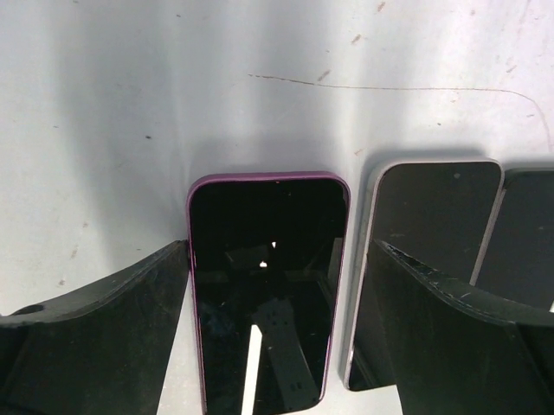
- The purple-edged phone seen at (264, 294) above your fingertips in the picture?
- no
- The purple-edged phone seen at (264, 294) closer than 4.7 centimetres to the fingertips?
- yes
